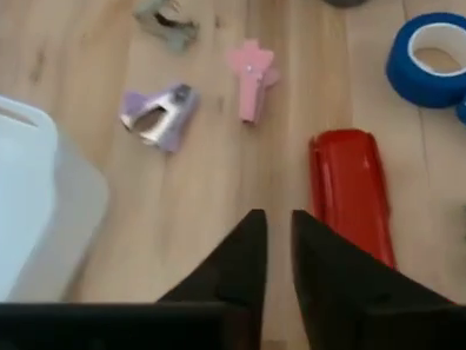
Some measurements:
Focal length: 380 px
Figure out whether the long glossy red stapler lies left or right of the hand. That's right.
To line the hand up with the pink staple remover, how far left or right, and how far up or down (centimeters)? Adjust 0.7 cm to the left and 3.1 cm up.
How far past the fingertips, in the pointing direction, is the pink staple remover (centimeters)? 16.3 cm or so.
